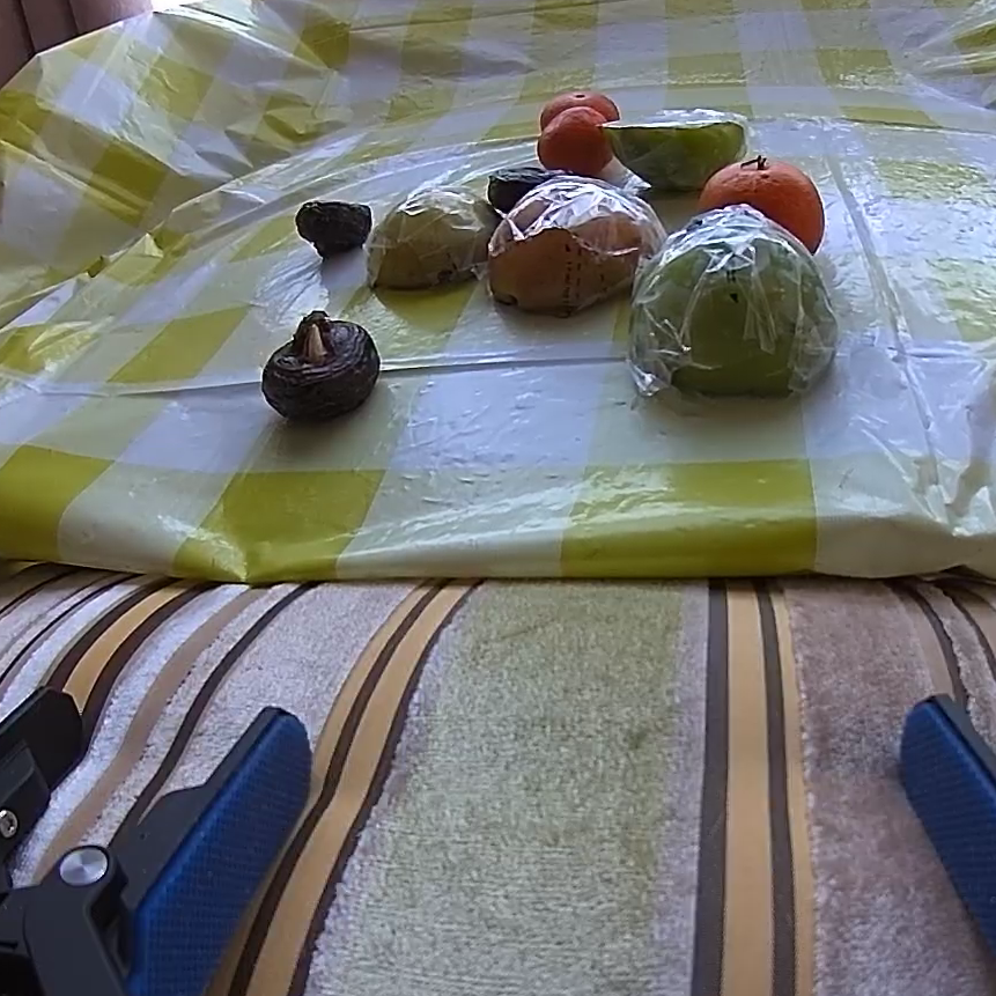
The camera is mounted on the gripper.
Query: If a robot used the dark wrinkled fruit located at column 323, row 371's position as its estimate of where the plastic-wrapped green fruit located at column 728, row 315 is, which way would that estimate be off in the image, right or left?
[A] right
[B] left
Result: B
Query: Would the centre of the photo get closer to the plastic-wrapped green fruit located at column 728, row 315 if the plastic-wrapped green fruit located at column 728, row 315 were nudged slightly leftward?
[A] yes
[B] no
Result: A
